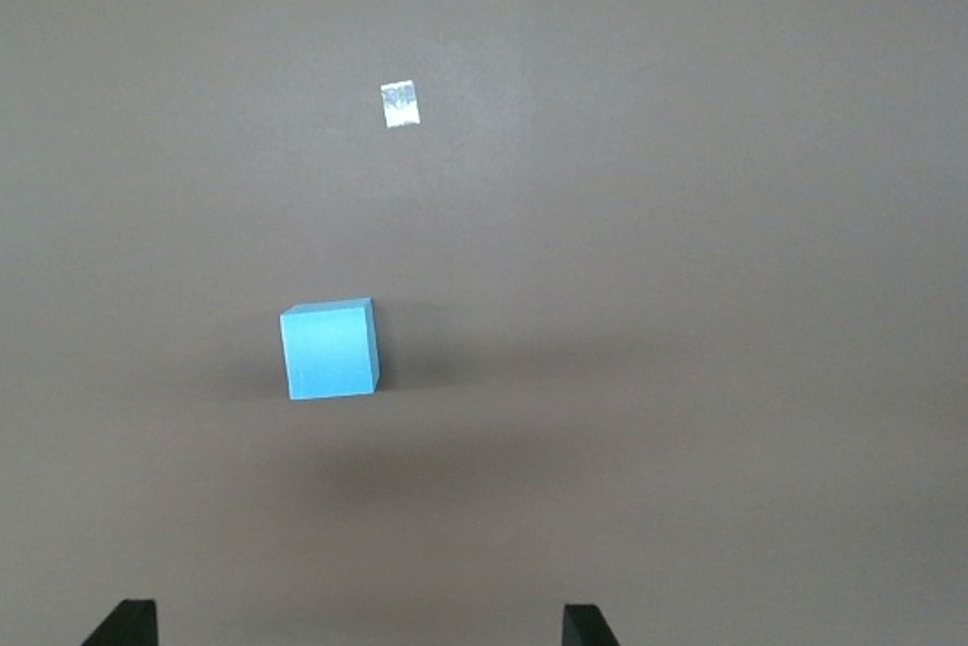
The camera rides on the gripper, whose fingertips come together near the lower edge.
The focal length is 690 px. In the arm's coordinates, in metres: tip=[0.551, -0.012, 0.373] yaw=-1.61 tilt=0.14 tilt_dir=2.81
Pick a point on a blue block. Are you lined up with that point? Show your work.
Blue block: pixel (327, 336)
Going straight down, the gripper lands at: (412, 328)
Gap right in the image ≈ -0.059 m
Gap up in the image ≈ 0.004 m
Image right, in the arm's axes = (cos(yaw), sin(yaw)) = (cos(-1.61), sin(-1.61)) = (-0.039, -0.999)
Image up, in the arm's axes = (-sin(yaw), cos(yaw)) = (0.999, -0.039)
Move = gap right × image right + gap up × image up = -0.059 × (-0.039, -0.999) + 0.004 × (0.999, -0.039) = (0.006, 0.059) m
Goal = tip + move = (0.551, -0.012) + (0.006, 0.059) = (0.557, 0.047) m
Length of the move = √(0.006² + 0.059²) = 0.059 m
Lined up (within 0.02 m)? 0.059 ≥ 0.02, so no
